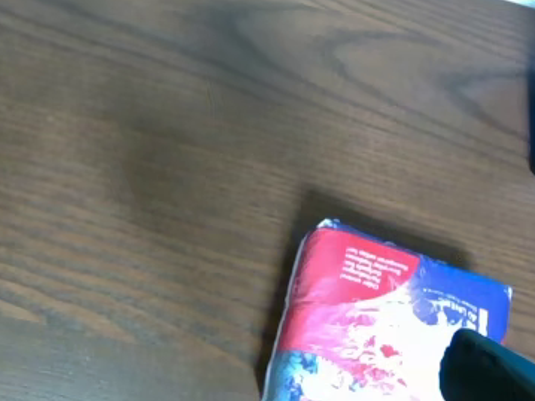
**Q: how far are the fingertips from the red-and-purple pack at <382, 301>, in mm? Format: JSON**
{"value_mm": 215}

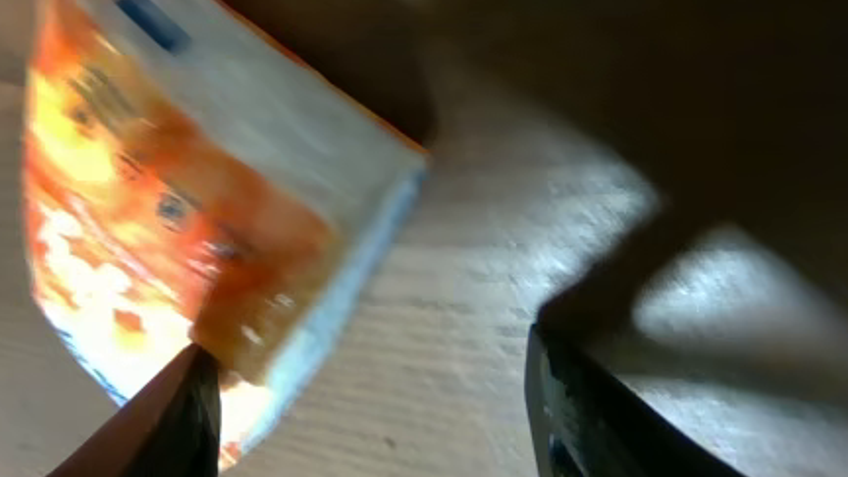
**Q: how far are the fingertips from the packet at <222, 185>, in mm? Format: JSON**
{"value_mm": 36}

